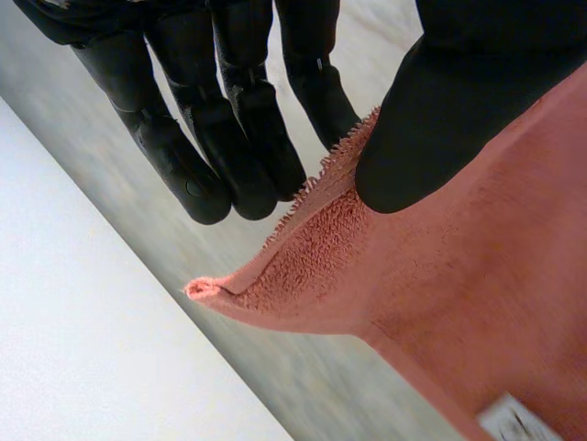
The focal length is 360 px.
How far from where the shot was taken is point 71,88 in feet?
2.087

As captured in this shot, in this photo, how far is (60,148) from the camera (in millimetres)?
663

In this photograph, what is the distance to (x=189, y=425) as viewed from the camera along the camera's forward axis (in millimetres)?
463

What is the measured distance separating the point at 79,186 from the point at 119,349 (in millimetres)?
336

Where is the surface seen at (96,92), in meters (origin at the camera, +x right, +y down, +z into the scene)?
(-0.343, -0.228, 0.620)

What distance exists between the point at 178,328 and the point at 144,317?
54 millimetres

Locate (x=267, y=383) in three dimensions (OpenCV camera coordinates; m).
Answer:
(-0.041, 0.246, 0.551)

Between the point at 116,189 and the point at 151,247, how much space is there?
12.2 cm

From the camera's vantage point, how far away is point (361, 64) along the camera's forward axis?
514 mm

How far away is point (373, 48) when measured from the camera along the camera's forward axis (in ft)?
1.657

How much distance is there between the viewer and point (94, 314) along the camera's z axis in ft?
1.634

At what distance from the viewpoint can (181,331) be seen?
55.8 cm

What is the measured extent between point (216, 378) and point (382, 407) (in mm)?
243

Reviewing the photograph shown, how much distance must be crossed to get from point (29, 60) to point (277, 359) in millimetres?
693

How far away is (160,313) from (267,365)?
0.184 metres

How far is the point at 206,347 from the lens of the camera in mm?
562

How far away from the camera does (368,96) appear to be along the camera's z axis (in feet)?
1.703

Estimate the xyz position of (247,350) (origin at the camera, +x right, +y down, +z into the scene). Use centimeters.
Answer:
(-7.4, 19.8, 56.1)
